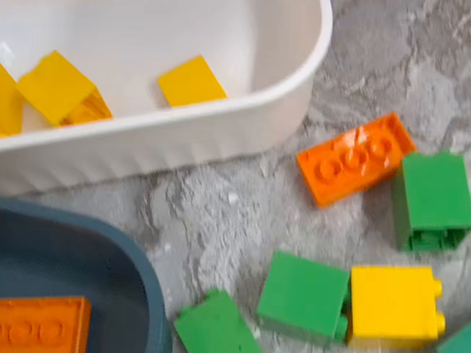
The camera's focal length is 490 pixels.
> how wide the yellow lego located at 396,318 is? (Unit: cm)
4.0 centimeters
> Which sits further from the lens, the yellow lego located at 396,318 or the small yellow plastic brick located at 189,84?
the small yellow plastic brick
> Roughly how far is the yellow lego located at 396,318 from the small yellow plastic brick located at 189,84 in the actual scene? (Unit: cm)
17.6 centimeters
